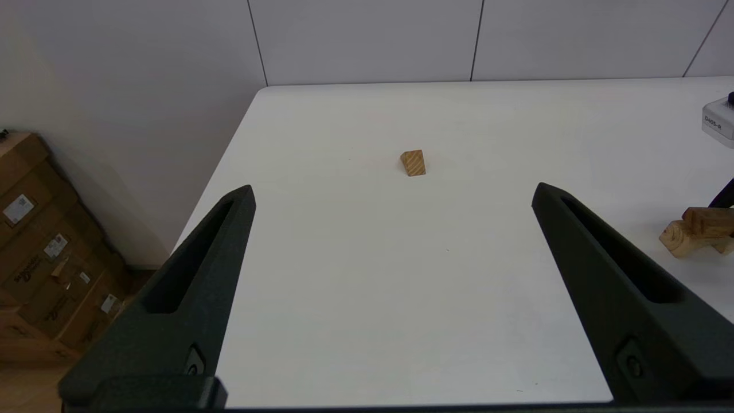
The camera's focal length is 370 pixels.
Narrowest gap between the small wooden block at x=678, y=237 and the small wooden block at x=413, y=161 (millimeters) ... 280 millimeters
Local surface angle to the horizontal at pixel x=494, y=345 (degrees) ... 0°
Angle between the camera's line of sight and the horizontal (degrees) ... 43°
